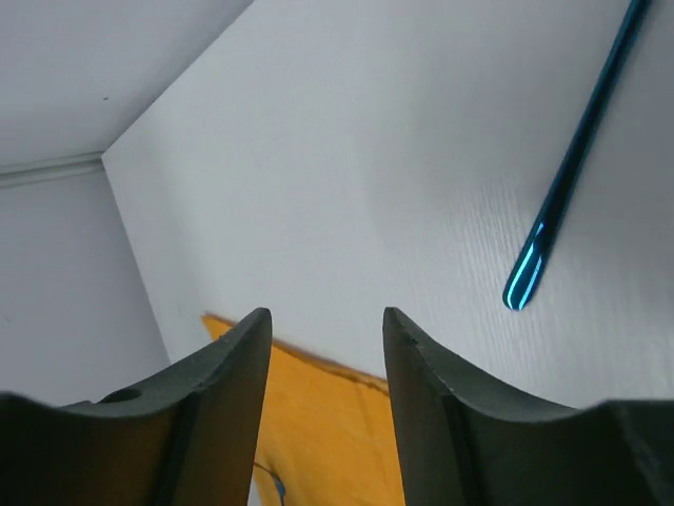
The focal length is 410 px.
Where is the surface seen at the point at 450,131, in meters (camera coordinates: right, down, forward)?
(0.048, -0.053, 0.174)

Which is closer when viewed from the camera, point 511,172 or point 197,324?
point 511,172

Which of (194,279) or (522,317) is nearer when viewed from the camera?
(522,317)

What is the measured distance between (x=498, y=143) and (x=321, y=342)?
0.636ft

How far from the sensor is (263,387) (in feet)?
0.43

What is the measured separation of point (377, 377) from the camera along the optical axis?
265 mm

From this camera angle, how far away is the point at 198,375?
0.09 m

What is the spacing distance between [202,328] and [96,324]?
33.0cm

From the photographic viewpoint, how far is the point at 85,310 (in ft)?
2.32

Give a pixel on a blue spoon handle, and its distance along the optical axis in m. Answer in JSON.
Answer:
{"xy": [574, 170], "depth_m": 0.141}

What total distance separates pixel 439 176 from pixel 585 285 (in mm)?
73

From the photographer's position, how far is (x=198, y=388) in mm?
77

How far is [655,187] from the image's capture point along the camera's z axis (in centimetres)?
12.6

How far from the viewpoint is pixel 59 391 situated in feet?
2.25

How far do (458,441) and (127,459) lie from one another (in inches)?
1.85

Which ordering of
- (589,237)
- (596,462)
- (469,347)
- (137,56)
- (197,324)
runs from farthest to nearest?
1. (197,324)
2. (137,56)
3. (469,347)
4. (589,237)
5. (596,462)

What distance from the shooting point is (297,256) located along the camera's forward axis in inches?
11.60

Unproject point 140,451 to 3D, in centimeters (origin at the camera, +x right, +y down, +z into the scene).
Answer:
(-2.4, 2.4, 5.0)
